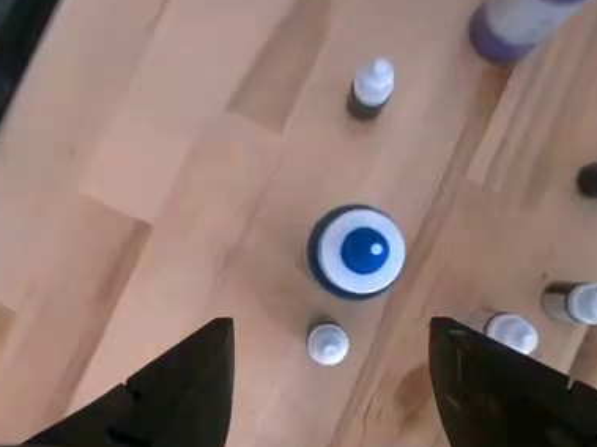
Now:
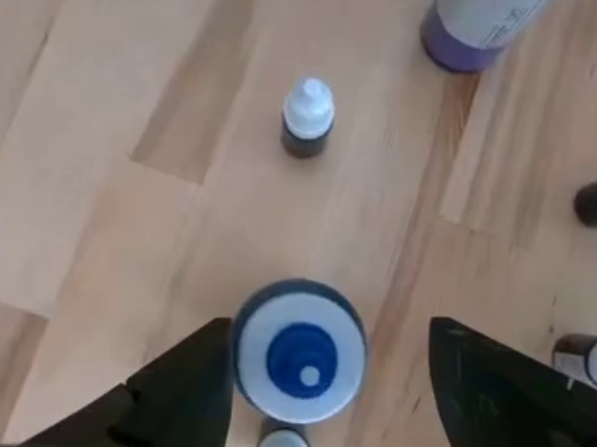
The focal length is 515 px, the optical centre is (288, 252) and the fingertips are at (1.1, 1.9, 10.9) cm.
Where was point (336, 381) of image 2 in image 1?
[387, 263]
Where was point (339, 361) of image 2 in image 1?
[390, 252]
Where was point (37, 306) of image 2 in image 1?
[144, 216]
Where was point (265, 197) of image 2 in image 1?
[330, 149]
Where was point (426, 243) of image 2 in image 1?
[453, 197]
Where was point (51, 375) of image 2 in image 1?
[150, 274]
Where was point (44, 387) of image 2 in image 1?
[146, 280]
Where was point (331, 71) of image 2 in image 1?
[393, 53]
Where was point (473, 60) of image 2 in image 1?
[509, 54]
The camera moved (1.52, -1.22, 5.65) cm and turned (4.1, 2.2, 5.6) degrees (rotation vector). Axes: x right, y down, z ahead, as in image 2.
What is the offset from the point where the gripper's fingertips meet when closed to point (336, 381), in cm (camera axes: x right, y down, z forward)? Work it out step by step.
Same point in image 1: (387, 263)
Lens distortion: small
With the camera's turn undone = (387, 263) rotated by (-4.1, -2.2, -5.6) degrees = (369, 291)
Shift in y = 291 − 381 = -90 px
Pixels from centre = 291 − 252 = 39 px
Depth = (focal length × move down − pixels from centre × move ahead) / shift = (515 × (-1.22) − 39 × 5.65) / (-90) = (-628.3 − 220.35) / (-90) = -848.65 / (-90) = 9.4 cm
Right of the camera = (x − centre x) × depth / focal length = (336 − 288) × 9.4 / 515 = 0.9 cm
Down from the camera = (y − centre y) × depth / focal length = (381 − 252) × 9.4 / 515 = 2.4 cm
From the fingertips = (right, down, depth) − fingertips = (0.9, 2.4, 9.4) − (1.1, 1.9, 10.9) = (-0.2, 0.5, -1.5) cm
Between the fingers? yes
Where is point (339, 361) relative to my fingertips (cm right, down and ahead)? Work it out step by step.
Same point in image 1: (390, 252)
Lens distortion: small
With the camera's turn undone = (390, 252) rotated by (-4.1, -2.2, -5.6) degrees = (371, 280)
Shift in y = 280 − 361 = -81 px
Pixels from centre = 280 − 252 = 28 px
Depth = (focal length × move down − pixels from centre × move ahead) / shift = (515 × (-1.22) − 28 × 5.65) / (-81) = (-628.3 − 158.2) / (-81) = -786.5 / (-81) = 9.7 cm
Right of the camera = (x − centre x) × depth / focal length = (339 − 288) × 9.7 / 515 = 1.0 cm
Down from the camera = (y − centre y) × depth / focal length = (361 − 252) × 9.7 / 515 = 2.1 cm
From the fingertips = (right, down, depth) − fingertips = (1.0, 2.1, 9.7) − (1.1, 1.9, 10.9) = (-0.1, 0.2, -1.2) cm
Between the fingers? yes
